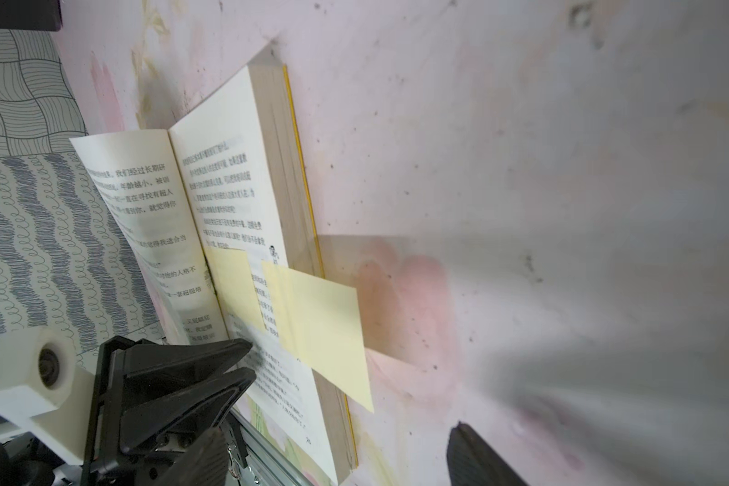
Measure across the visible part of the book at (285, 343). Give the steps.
True size ≈ 22.6 cm
Edge pixels: (183, 117), (345, 476)
Size in pixels = √((345 - 183)² + (476 - 117)²) = 394 px
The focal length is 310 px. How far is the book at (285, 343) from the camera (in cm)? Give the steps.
Depth = focal length × true size / size in pixels = 310 × 22.6 / 394 = 17.8 cm
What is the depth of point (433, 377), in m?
0.121
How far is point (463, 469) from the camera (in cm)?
8.5
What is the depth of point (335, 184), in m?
0.129
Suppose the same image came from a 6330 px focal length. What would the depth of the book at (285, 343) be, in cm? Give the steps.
Depth = focal length × true size / size in pixels = 6330 × 22.6 / 394 = 363.1 cm
